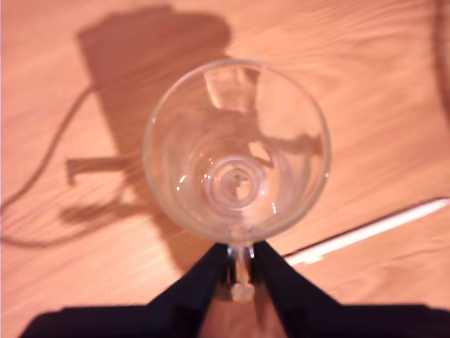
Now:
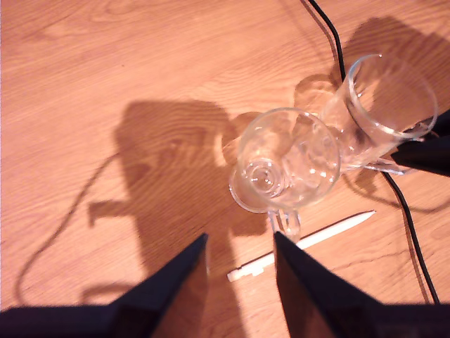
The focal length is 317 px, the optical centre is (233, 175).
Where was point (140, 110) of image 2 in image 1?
[187, 61]
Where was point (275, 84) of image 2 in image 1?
[356, 34]
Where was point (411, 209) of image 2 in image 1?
out of view
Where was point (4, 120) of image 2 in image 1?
[21, 63]
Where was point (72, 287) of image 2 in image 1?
[113, 265]
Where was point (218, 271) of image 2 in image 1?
hidden
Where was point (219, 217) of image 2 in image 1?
hidden
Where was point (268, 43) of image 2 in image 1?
out of view
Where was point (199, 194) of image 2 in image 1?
hidden
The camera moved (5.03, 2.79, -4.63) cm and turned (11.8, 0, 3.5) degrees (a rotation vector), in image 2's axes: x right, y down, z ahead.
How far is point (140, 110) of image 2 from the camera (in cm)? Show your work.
Same point in image 1: (187, 61)
Lens distortion: small
Corrected for the turn = (187, 61) rotated by (-11.8, 0, -3.5) degrees = (185, 133)
Parallax in x = 185 - 140 = 45 px
Pixels from centre = 185 - 233 = -48 px
Depth = (focal length * move right - pixels from centre * move ahead) / parallax = (317 * 5.03 - (-48) * (-4.63)) / 45 = (1594.51 - 222.24) / 45 = 1372.27 / 45 = 30.5 cm
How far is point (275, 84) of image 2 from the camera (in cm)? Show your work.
Same point in image 1: (356, 34)
Lens distortion: small
Corrected for the turn = (356, 34) rotated by (-11.8, 0, -3.5) degrees = (341, 100)
Parallax in x = 341 - 275 = 66 px
Pixels from centre = 341 - 233 = 108 px
Depth = (focal length * move right - pixels from centre * move ahead) / parallax = (317 * 5.03 - 108 * (-4.63)) / 66 = (1594.51 - (-500.04)) / 66 = 2094.55 / 66 = 31.7 cm
